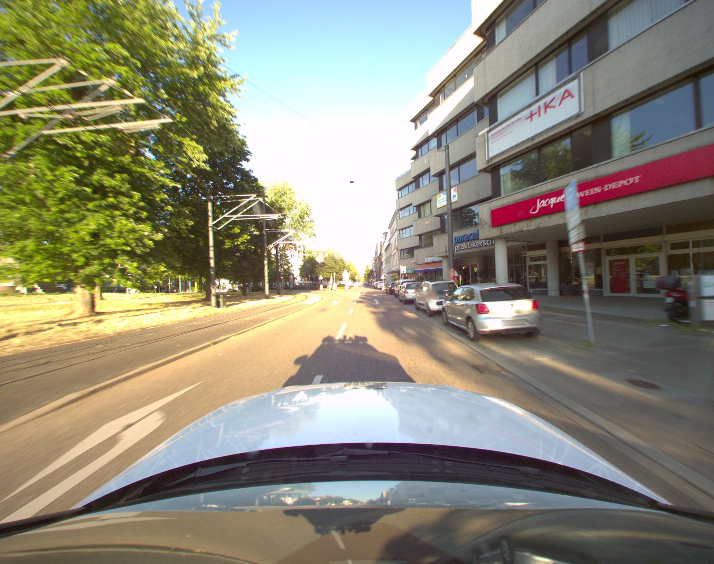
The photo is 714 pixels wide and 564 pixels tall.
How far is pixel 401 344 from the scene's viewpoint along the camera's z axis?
6.74 m

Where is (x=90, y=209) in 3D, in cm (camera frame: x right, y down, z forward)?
(-1015, -261, 999)

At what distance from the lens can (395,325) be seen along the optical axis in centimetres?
958

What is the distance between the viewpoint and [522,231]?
513 inches

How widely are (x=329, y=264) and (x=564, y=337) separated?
6510cm

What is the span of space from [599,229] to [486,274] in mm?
13897

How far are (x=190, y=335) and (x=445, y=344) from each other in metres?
7.73

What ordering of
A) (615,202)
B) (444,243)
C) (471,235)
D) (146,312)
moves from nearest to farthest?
1. (615,202)
2. (146,312)
3. (471,235)
4. (444,243)

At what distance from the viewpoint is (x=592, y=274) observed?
51.3ft

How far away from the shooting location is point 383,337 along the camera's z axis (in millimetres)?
7648

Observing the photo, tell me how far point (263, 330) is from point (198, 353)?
2.87 meters

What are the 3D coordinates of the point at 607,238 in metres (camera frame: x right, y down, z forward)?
(13.69, -2.29, 14.88)

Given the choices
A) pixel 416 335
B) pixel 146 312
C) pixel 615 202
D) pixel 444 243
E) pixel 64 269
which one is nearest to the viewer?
pixel 416 335

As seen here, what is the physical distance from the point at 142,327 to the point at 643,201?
727 inches

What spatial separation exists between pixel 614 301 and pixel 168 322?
19.9 m

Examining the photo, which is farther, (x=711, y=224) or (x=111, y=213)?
(x=711, y=224)

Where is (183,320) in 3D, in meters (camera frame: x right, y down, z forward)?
(-8.18, 1.81, 12.21)

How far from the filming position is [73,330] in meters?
8.80

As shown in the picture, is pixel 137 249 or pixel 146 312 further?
pixel 146 312

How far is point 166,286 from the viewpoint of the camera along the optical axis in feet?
45.5

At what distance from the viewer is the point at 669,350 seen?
4986mm

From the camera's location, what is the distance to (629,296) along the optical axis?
555 inches

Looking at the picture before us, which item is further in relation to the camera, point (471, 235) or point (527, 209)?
point (471, 235)
